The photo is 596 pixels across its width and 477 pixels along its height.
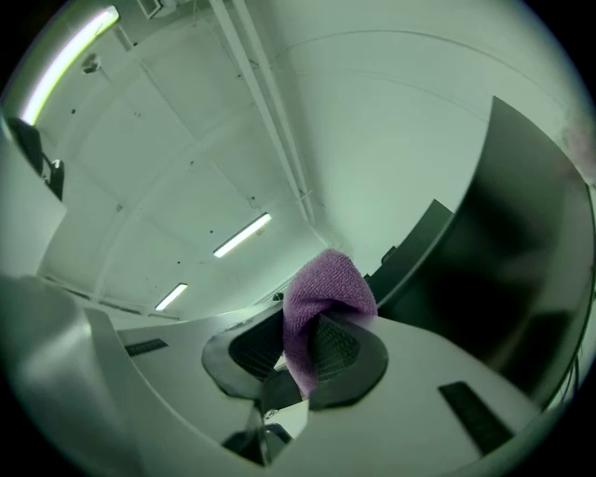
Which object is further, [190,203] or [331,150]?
[190,203]

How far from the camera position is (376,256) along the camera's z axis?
2.47 m

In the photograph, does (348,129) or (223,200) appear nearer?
(348,129)

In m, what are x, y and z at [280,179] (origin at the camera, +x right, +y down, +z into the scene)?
(-0.314, -1.142, 2.711)

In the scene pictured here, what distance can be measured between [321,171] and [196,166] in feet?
6.37

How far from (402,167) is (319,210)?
250.6 cm

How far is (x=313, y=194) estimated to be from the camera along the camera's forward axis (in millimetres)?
3193

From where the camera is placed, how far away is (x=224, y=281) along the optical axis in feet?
12.08

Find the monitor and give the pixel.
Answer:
[526, 233]

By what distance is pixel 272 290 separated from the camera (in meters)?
3.04

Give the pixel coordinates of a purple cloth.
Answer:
(326, 284)

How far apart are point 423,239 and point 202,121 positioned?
7.918 ft

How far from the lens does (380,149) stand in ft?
3.36

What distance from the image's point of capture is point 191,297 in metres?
3.57

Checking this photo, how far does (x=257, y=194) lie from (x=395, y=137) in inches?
94.79

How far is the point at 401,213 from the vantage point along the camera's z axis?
1.31 m

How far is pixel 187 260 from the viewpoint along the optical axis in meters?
2.71

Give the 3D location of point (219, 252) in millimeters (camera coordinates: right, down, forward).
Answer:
(-1370, 301, 2314)

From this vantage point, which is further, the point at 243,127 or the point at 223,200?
the point at 223,200
